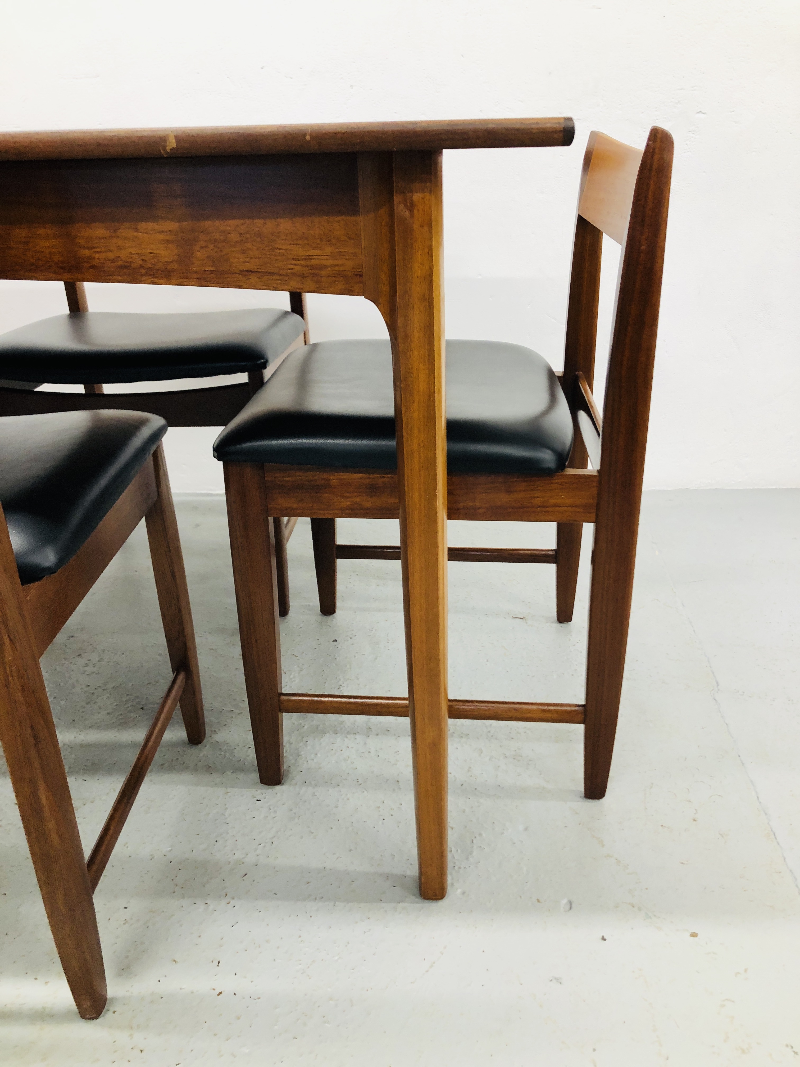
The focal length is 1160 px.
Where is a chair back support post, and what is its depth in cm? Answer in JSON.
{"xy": [622, 452], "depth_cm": 125.5}
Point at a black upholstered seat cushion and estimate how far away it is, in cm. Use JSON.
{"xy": [362, 411], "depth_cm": 131.1}
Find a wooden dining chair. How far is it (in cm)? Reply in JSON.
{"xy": [486, 463], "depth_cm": 127.0}
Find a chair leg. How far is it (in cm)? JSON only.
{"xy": [258, 610], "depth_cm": 138.3}
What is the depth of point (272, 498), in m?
1.327
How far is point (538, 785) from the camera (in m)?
1.489
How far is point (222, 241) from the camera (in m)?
1.072
